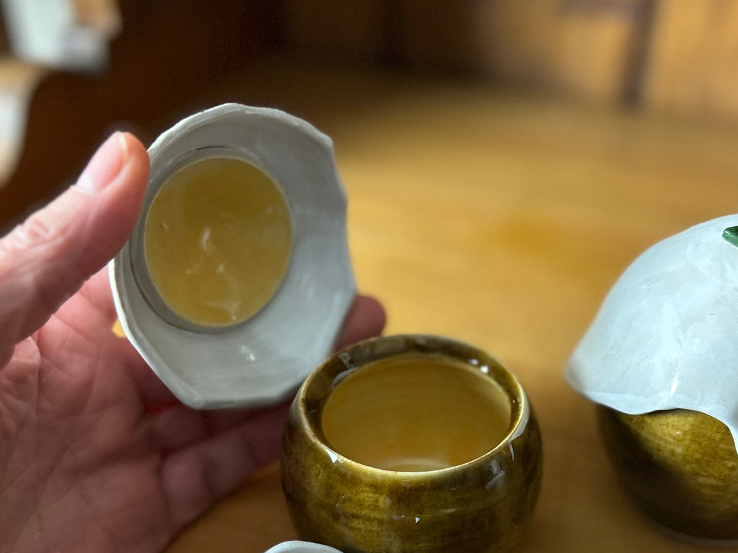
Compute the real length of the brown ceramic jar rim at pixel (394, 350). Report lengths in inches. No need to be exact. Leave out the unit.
3
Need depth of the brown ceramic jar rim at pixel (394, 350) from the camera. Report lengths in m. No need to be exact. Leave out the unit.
0.41
